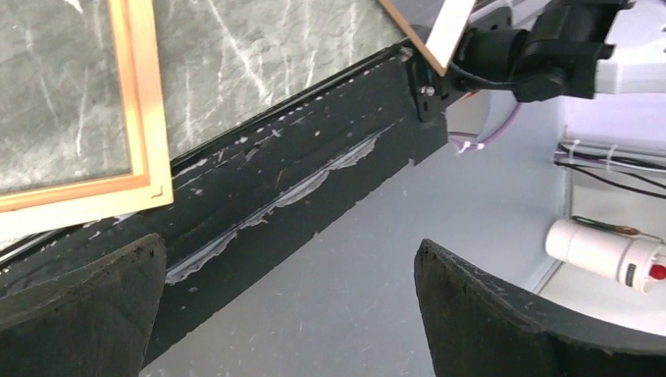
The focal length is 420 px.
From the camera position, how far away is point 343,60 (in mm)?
377

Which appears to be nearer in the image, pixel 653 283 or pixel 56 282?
pixel 56 282

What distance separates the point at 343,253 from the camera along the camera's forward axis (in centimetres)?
42.5

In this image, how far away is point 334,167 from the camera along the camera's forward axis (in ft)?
1.278

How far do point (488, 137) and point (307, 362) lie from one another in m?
0.362

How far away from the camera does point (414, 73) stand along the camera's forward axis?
0.432 m

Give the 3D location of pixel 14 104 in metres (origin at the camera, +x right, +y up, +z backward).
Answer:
(-0.175, 0.046, -0.221)

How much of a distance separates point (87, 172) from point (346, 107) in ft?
0.732

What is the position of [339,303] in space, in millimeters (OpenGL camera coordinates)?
(7, -119, -437)

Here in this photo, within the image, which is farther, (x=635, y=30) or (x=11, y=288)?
(x=635, y=30)

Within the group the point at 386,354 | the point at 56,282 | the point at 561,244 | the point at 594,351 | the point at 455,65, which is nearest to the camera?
the point at 594,351

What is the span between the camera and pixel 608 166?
2.285 ft

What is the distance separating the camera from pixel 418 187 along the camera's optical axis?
48.8 cm

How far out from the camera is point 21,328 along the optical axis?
69 mm

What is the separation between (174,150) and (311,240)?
6.12 inches

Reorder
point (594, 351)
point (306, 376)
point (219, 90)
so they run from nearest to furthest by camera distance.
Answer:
point (594, 351), point (219, 90), point (306, 376)

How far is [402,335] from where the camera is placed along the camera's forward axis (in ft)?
1.748

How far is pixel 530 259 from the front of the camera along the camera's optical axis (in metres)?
0.768

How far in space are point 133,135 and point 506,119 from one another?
49.7 cm

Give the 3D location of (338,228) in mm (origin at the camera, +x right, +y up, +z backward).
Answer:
(5, -39, -413)

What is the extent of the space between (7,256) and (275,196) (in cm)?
18.9

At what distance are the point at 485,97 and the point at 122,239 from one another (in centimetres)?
45.3

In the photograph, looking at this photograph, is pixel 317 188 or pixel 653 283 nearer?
pixel 317 188
